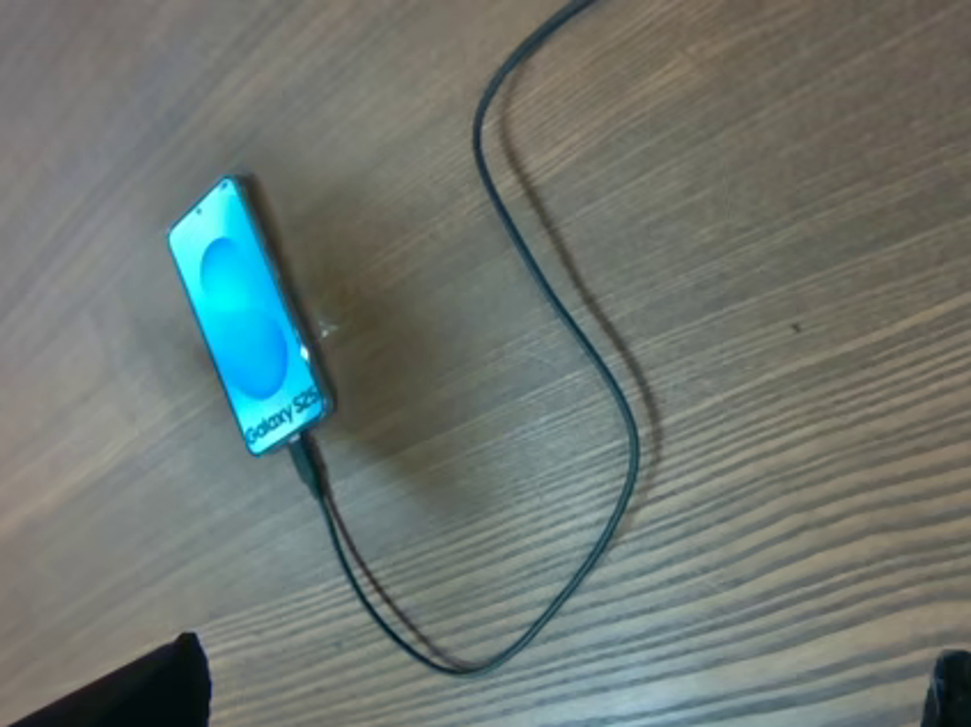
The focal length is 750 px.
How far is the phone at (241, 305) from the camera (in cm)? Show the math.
Real span ≈ 14.3 cm
Endpoints: (200, 202), (293, 434)
Span in the image = √((293 − 200)² + (434 − 202)²) = 250 px
Depth = focal length × real span / span in the image = 750 × 14.3 / 250 = 42.9 cm
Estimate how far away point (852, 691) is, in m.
0.290
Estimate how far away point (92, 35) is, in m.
0.461
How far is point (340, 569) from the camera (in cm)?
40.7
